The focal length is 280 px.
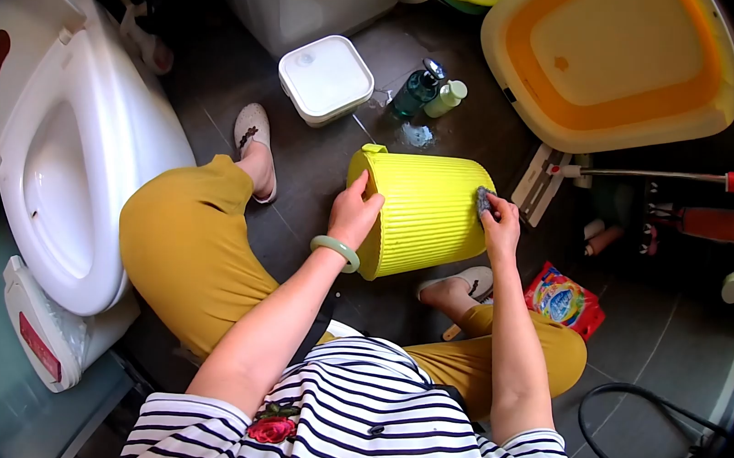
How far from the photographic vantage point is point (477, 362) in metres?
0.41

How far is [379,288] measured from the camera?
2.432 ft

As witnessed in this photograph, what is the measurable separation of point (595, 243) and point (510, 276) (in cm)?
77.5

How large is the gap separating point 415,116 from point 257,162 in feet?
1.38

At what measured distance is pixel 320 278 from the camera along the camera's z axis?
1.126 ft

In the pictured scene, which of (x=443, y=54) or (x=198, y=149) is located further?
(x=443, y=54)

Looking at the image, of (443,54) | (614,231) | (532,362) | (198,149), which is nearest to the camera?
(532,362)

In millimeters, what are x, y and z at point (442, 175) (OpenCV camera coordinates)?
(136, -95, 487)

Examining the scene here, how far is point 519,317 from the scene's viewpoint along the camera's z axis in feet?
1.19

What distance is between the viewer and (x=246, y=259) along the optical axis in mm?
301

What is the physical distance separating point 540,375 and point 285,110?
72.3 cm

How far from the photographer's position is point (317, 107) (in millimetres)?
523

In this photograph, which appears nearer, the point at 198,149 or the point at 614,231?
the point at 198,149

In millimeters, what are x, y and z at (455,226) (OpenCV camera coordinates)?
(160, -4, 493)

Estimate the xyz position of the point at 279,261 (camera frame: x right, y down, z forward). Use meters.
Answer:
(-0.212, 0.080, 0.653)

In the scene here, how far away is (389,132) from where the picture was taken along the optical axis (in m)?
0.70

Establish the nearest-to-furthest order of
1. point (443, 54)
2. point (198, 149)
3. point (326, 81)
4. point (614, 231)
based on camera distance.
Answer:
1. point (326, 81)
2. point (198, 149)
3. point (443, 54)
4. point (614, 231)

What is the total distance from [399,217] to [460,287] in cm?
31.1

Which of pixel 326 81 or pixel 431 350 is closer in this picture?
pixel 431 350

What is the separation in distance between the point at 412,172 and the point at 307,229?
12.67 inches

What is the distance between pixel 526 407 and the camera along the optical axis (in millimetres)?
267

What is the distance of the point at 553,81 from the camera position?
0.66m

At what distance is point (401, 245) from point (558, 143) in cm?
65.0
